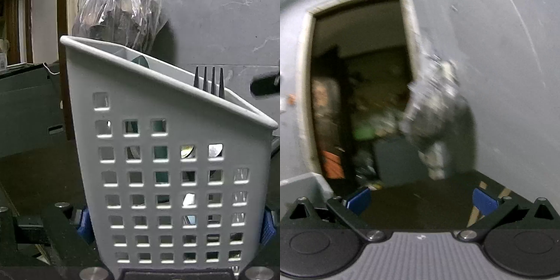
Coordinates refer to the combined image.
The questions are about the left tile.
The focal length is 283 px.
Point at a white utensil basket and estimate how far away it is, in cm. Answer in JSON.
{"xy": [170, 167], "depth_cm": 9.5}
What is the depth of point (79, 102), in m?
0.090
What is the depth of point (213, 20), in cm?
61.6
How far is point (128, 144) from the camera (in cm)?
9.3
